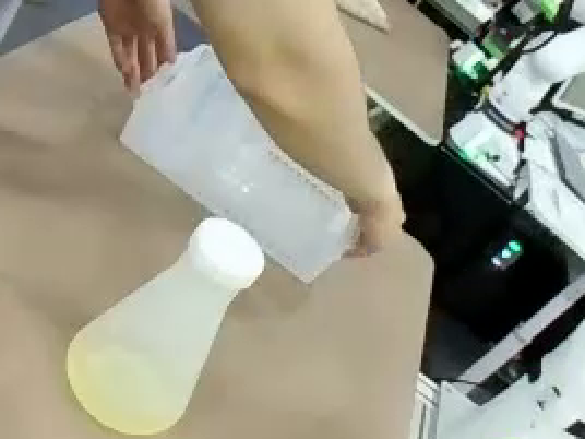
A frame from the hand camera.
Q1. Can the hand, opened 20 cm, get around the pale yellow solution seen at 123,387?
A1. yes

